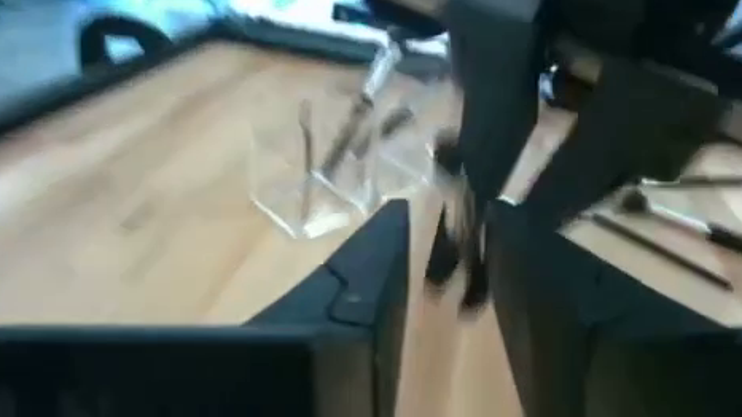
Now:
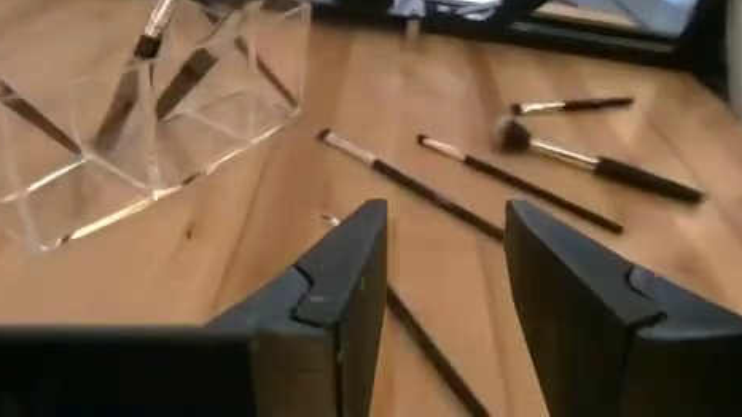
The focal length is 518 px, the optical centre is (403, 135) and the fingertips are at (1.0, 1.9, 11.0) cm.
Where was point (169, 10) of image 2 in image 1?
[383, 78]
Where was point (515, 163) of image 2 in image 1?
[637, 222]
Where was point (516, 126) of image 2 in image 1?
[637, 193]
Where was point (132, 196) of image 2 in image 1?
[348, 208]
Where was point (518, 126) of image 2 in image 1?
[638, 193]
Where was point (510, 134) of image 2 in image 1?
[631, 199]
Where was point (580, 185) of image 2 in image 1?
[695, 246]
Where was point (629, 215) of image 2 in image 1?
[741, 276]
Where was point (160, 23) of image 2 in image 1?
[376, 87]
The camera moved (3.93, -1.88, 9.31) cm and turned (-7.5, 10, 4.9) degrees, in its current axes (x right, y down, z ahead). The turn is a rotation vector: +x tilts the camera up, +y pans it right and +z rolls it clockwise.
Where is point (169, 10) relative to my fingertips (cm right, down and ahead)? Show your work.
Match in image 1: (383, 78)
Lens distortion: small
Corrected for the turn = (383, 78) rotated by (7.5, -10, -4.9) degrees = (281, 12)
Parallax in x = 281 - 169 = 112 px
Pixels from centre = 281 - 403 = -122 px
Depth = (focal length · move right - pixels from centre · move ahead) / parallax = (518 · 3.93 - (-122) · 9.31) / 112 = (2035.74 - (-1135.82)) / 112 = 3171.56 / 112 = 28.3 cm
Right of the camera = (x - centre x) · depth / focal length = (169 - 403) · 28.3 / 518 = -12.8 cm
Down from the camera = (y - centre y) · depth / focal length = (10 - 135) · 28.3 / 518 = -6.8 cm
From the fingertips = (right, down, depth) - fingertips = (-12.8, -6.8, 28.3) - (1.0, 1.9, 11.0) = (-13.8, -8.7, 17.3) cm
Between the fingers? no
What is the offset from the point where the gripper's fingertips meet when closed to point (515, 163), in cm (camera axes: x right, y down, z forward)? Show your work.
Match in image 1: (637, 222)
Lens distortion: small
Corrected for the turn = (637, 222) rotated by (7.5, -10, -4.9) degrees = (537, 135)
Parallax in y = 135 - 163 = -28 px
Pixels from centre = 135 - 135 = 0 px
Depth = (focal length · move down - pixels from centre · move ahead) / parallax = (518 · (-1.88) - 0 · 9.31) / (-28) = (-973.84 - 0) / (-28) = -973.84 / (-28) = 34.8 cm
Right of the camera = (x - centre x) · depth / focal length = (515 - 403) · 34.8 / 518 = 7.5 cm
Down from the camera = (y - centre y) · depth / focal length = (163 - 135) · 34.8 / 518 = 1.9 cm
From the fingertips = (right, down, depth) - fingertips = (7.5, 1.9, 34.8) - (1.0, 1.9, 11.0) = (6.5, 0.0, 23.8) cm
Between the fingers? no
